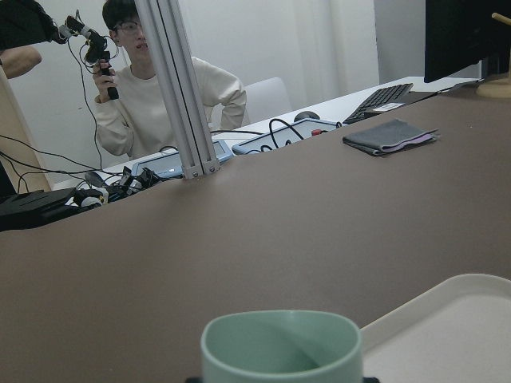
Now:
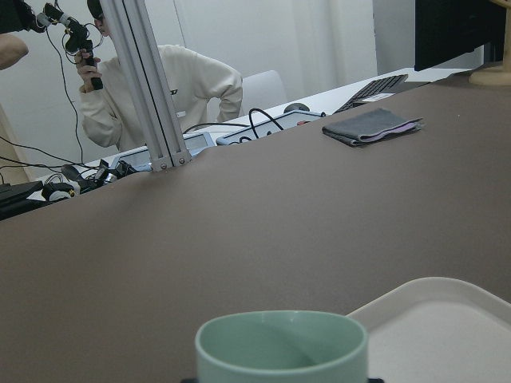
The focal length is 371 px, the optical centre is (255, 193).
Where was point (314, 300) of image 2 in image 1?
[365, 295]
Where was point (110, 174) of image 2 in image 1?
[135, 180]
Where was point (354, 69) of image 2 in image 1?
[356, 76]
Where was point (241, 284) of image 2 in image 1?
[295, 282]
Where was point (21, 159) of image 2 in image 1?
[41, 166]
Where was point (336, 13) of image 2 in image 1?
[339, 22]
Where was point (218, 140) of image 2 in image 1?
[234, 148]
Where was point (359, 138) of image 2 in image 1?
[381, 148]
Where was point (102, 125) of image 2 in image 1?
[116, 134]
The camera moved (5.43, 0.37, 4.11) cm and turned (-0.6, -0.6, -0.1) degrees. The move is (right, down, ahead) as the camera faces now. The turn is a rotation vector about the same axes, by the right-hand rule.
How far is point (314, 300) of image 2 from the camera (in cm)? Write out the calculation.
In image 1: (365, 295)
Lens distortion: small
Without the rotation = (365, 295) rotated by (0.6, 0.6, 0.1) degrees = (369, 291)
Parallax in x = 369 − 314 = 55 px
Pixels from centre = 369 − 255 = 114 px
Depth = (focal length × move right − pixels from centre × move ahead) / parallax = (371 × 5.43 − 114 × 4.11) / 55 = (2014.53 − 468.54) / 55 = 1545.99 / 55 = 28.1 cm
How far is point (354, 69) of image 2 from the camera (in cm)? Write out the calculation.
In image 1: (356, 76)
Lens distortion: small
Without the rotation = (356, 76) rotated by (0.6, 0.6, 0.1) degrees = (361, 72)
Parallax in x = 361 − 354 = 7 px, too small to triangulate
Depth by eye ≈ 242.9 cm
